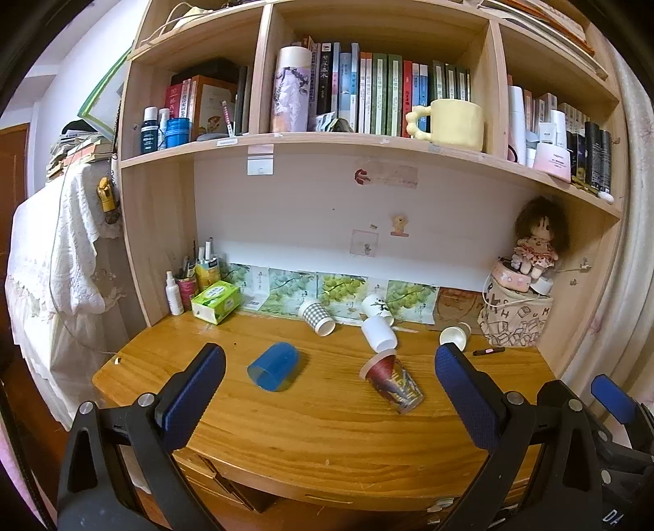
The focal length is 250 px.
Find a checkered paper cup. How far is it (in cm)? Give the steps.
Position in the image: (317, 317)
Endpoints: (302, 302), (332, 332)
Size in pixels = √((332 − 302)² + (332 − 302)²) = 42 px
Real size ≈ 10.5 cm
Depth = focal length × real size / size in pixels = 250 × 10.5 / 42 = 62.5 cm
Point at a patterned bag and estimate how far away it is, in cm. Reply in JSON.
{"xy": [517, 321], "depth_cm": 52.1}
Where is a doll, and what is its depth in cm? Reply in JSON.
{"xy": [538, 241], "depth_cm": 48.6}
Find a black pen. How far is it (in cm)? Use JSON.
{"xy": [489, 351], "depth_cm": 53.4}
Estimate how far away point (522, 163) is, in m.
0.308
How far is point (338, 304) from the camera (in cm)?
75.6
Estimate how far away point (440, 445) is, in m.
0.323
